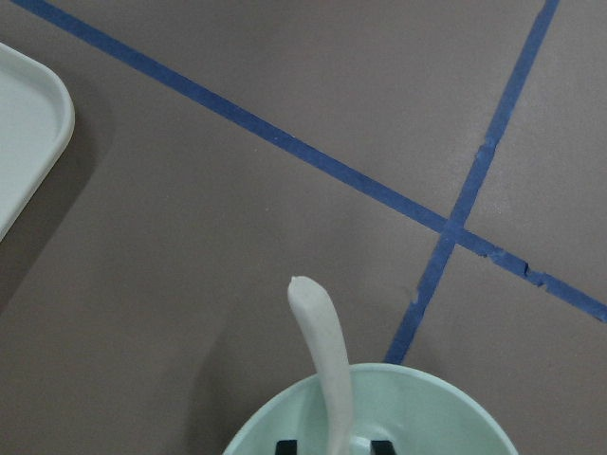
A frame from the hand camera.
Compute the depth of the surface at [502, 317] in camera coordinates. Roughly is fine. 24 cm
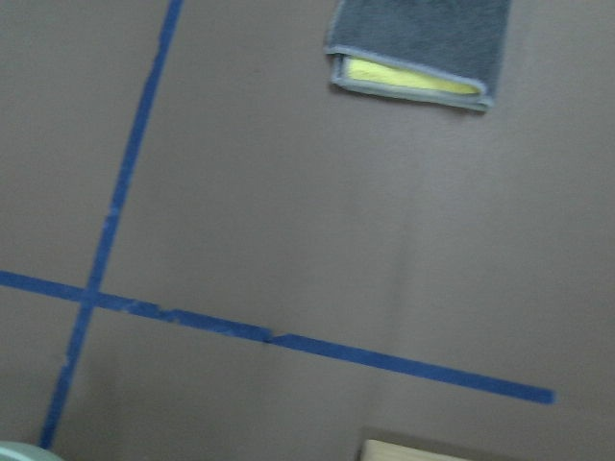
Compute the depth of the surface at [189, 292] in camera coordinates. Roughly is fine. 31 cm
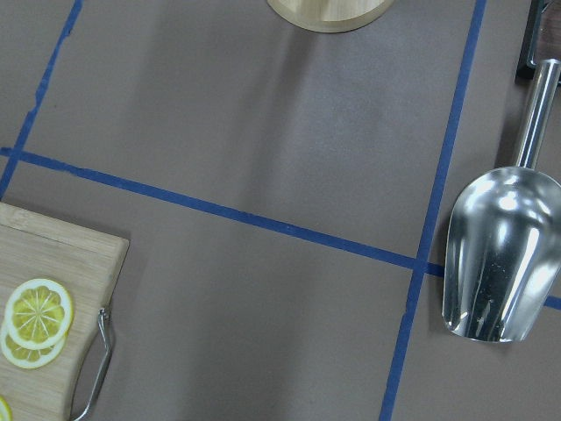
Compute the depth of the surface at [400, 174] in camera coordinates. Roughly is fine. 38 cm
